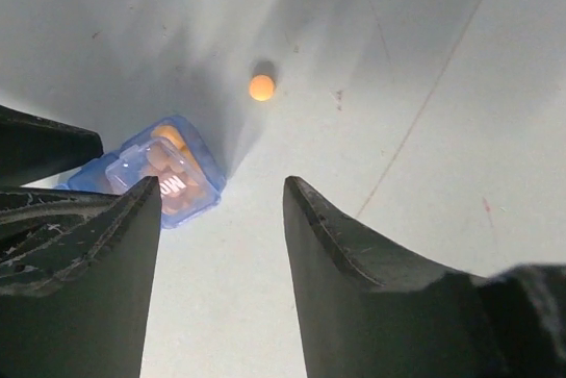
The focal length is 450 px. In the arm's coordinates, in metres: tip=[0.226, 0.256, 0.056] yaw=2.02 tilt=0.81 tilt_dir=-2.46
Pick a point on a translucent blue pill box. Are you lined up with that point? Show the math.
Translucent blue pill box: pixel (165, 153)
Spot straight below the gripper: (244, 165)
Gap right in the picture ~ -0.026 m
Gap up in the picture ~ 0.007 m
Picture right, in the arm's axes = (cos(yaw), sin(yaw)) = (cos(2.02), sin(2.02)) = (-0.434, 0.901)
Picture up, in the arm's axes = (-sin(yaw), cos(yaw)) = (-0.901, -0.434)
Move = gap right * picture right + gap up * picture up = -0.026 * (-0.434, 0.901) + 0.007 * (-0.901, -0.434) = (0.005, -0.026) m
Target = tip + move = (0.226, 0.256) + (0.005, -0.026) = (0.231, 0.230) m
Length of the move = sqrt(0.005**2 + (-0.026)**2) = 0.026 m
Lined up (within 0.02 m)? 0.026 >= 0.02, so no
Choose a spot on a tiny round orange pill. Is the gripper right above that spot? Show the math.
Tiny round orange pill: pixel (260, 83)
Spot straight below the gripper: (244, 165)
Gap right in the picture ~ 0.008 m
Gap up in the picture ~ 0.034 m
Picture right, in the arm's axes = (cos(yaw), sin(yaw)) = (cos(2.02), sin(2.02)) = (-0.434, 0.901)
Picture up, in the arm's axes = (-sin(yaw), cos(yaw)) = (-0.901, -0.434)
Move = gap right * picture right + gap up * picture up = 0.008 * (-0.434, 0.901) + 0.034 * (-0.901, -0.434) = (-0.034, -0.008) m
Target = tip + move = (0.226, 0.256) + (-0.034, -0.008) = (0.192, 0.248) m
Length of the move = sqrt((-0.034)**2 + (-0.008)**2) = 0.035 m
Lined up (within 0.02 m)? 0.035 >= 0.02, so no
